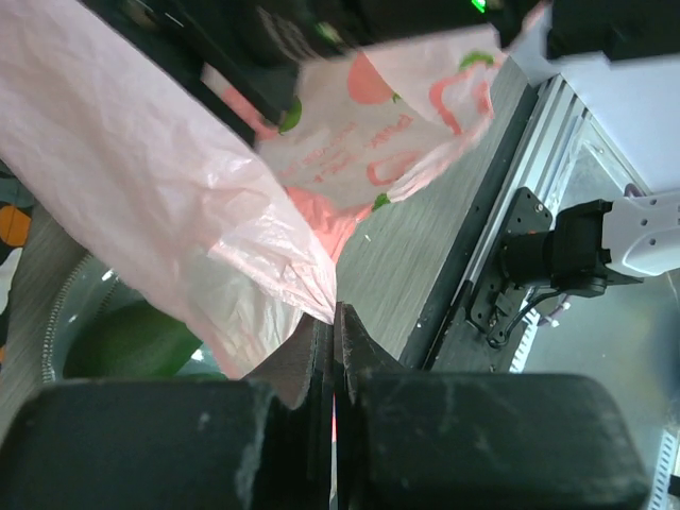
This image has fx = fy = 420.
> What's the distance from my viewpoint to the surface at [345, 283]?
About 40.5 cm
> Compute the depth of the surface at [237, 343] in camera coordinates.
About 15.7 cm
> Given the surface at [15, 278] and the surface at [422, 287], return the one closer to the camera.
The surface at [15, 278]
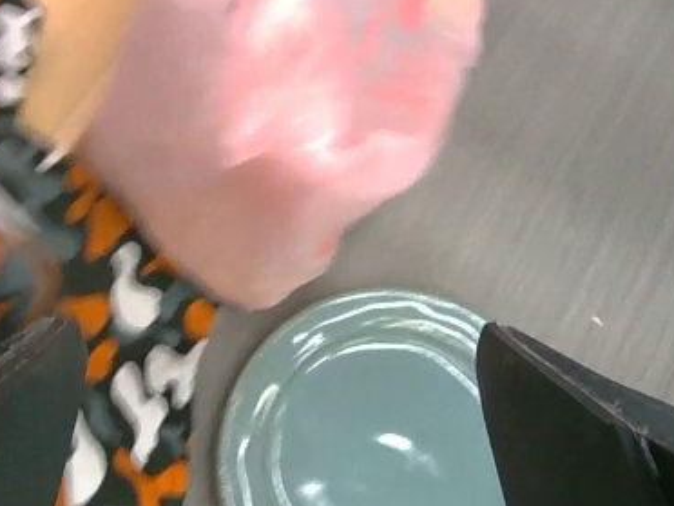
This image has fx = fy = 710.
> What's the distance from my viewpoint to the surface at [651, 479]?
About 8.1 cm
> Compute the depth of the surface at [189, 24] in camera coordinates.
About 32.9 cm
